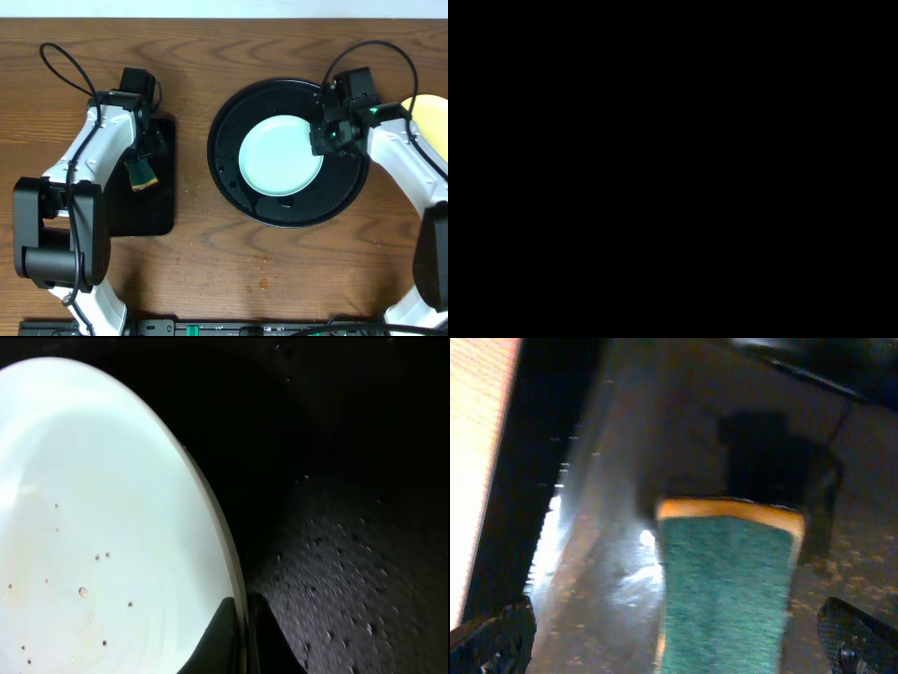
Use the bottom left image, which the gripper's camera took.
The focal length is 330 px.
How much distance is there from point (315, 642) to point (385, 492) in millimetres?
75

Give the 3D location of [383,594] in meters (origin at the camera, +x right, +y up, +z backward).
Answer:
(0.070, -0.039, -0.139)

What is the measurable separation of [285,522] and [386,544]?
0.045m

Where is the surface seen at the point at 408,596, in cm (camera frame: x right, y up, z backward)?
(8.0, -3.9, -13.7)

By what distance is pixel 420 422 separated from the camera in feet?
0.421

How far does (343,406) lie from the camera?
13.5 cm

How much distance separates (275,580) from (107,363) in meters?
0.128

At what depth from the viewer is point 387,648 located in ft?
0.462

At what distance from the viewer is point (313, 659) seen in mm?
150

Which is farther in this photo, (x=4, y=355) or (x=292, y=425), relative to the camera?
(x=4, y=355)

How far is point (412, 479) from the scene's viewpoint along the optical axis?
0.132m

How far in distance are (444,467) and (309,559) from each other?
68mm

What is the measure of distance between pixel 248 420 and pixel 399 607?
4.14 inches

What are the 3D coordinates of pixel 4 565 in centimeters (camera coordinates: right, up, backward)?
(-9.7, -2.6, -14.8)

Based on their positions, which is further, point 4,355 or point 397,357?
point 4,355

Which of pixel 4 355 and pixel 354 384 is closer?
pixel 354 384

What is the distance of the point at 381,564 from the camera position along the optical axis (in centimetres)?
13.9

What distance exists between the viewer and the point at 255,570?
0.497 ft

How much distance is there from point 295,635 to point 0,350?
20.0cm

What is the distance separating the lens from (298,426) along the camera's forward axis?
14.0 cm

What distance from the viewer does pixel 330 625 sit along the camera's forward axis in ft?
0.479
